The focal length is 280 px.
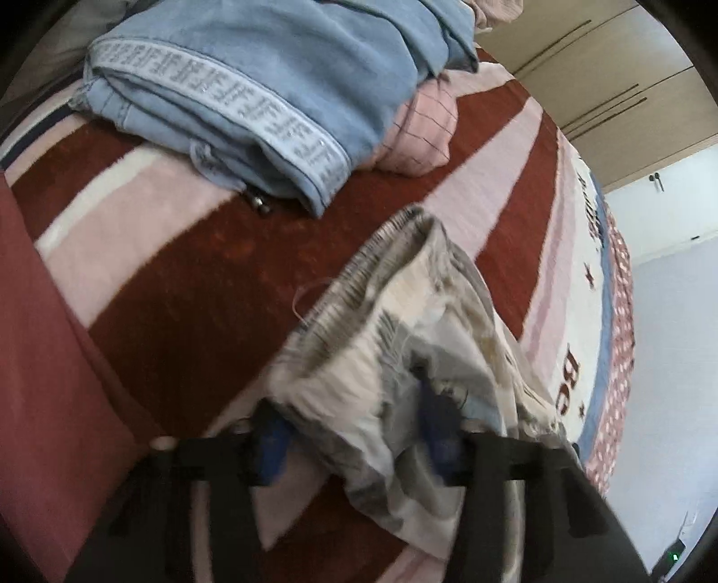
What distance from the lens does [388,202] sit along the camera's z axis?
0.562 ft

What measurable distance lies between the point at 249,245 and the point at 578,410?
0.389 m

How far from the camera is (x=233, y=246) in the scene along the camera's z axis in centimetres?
12.2

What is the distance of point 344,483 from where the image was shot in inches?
4.46

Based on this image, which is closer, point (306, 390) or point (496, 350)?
point (306, 390)

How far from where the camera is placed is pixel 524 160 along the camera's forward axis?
0.314 m

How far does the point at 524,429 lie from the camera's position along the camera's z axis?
15.3cm

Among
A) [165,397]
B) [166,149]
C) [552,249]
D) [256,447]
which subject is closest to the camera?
[256,447]

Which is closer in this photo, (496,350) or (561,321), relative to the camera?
(496,350)

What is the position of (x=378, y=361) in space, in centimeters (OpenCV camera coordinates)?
(0.7, 2.1, 9.7)

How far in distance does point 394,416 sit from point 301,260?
86mm

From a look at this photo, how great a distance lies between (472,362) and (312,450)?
83mm

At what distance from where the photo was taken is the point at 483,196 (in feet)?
0.749

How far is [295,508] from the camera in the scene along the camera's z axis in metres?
0.101

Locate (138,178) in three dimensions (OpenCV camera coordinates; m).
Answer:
(-0.121, -0.069, 0.104)

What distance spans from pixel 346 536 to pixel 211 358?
4.51 inches

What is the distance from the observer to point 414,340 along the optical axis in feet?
0.346

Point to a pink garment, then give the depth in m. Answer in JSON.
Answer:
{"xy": [417, 134], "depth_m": 0.148}
